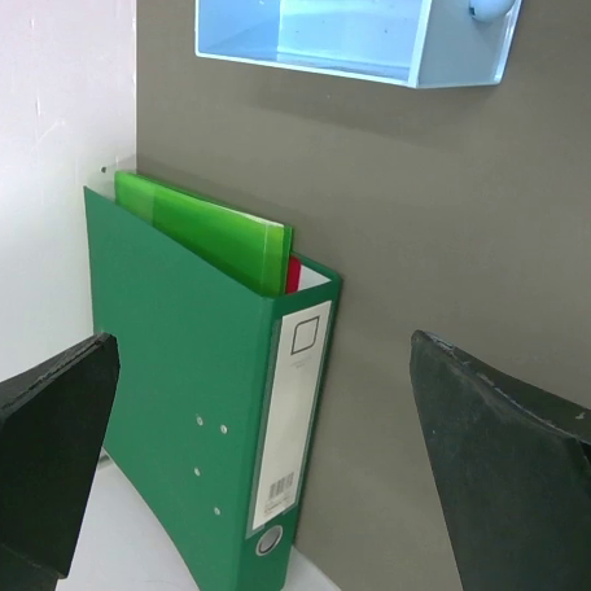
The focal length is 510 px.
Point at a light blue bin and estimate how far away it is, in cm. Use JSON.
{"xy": [390, 26], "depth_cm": 29.1}
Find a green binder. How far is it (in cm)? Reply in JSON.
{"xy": [209, 432], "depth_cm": 39.1}
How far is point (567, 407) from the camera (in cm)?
8.9
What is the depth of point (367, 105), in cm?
31.4
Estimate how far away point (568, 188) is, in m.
0.24
